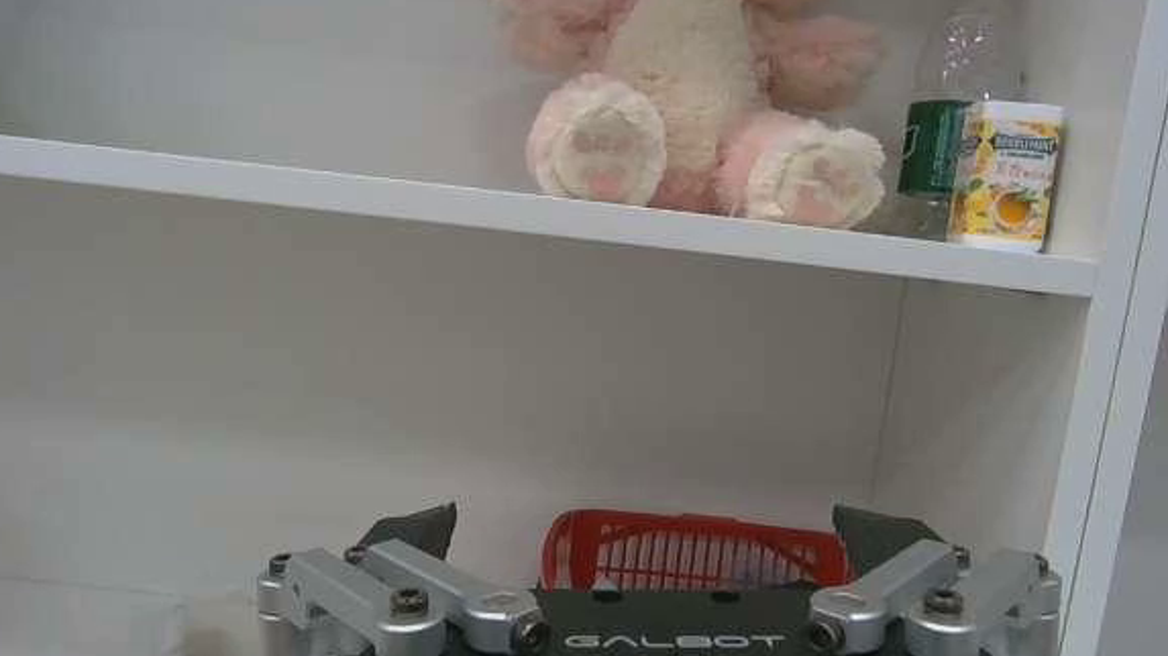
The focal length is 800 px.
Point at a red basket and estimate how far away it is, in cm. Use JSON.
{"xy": [632, 551], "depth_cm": 63.3}
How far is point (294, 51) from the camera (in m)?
0.59
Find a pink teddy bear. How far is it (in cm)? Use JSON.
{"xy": [683, 41], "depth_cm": 47.7}
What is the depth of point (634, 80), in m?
0.47
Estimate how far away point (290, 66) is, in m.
0.60
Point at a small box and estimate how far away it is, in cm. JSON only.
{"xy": [1010, 149], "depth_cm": 41.8}
